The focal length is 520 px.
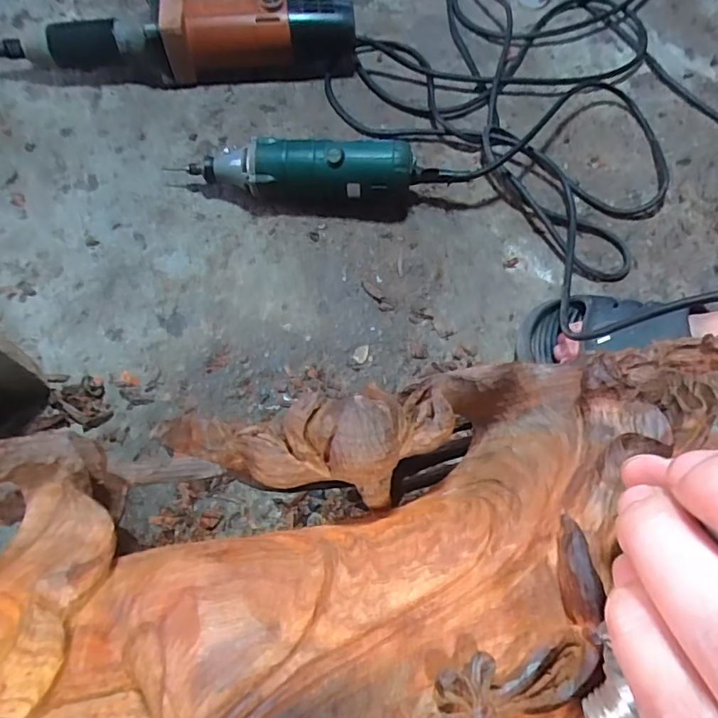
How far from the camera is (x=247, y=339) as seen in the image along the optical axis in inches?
17.95

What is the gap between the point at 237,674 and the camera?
4.88 inches

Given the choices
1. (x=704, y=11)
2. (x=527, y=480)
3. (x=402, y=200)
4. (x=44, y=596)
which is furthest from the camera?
(x=704, y=11)

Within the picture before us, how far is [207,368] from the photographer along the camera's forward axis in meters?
0.44

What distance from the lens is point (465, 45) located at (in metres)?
0.61

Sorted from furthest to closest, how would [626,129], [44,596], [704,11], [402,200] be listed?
[704,11] → [626,129] → [402,200] → [44,596]

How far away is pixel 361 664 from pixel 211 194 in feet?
1.55

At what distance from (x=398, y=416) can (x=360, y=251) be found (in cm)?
32.1

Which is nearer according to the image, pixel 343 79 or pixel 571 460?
pixel 571 460

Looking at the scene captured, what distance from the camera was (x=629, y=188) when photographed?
0.54 m

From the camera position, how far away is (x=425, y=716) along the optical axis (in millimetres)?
134

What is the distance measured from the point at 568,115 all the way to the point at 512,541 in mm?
556

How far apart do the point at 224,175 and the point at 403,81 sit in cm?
24.4

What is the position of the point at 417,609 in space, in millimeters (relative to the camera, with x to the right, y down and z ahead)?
(17, 72, 150)

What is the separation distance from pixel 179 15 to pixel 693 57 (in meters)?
0.58

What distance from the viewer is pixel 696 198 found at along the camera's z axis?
536mm

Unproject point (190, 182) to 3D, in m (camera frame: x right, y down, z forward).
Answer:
(-0.166, -0.174, 0.514)

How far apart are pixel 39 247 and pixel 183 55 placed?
0.24 meters

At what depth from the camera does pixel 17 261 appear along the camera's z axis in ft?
1.58

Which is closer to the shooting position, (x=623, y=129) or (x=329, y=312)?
(x=329, y=312)

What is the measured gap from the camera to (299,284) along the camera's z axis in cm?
47.9

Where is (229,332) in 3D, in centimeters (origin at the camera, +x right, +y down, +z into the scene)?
(-11.3, -2.3, 45.7)
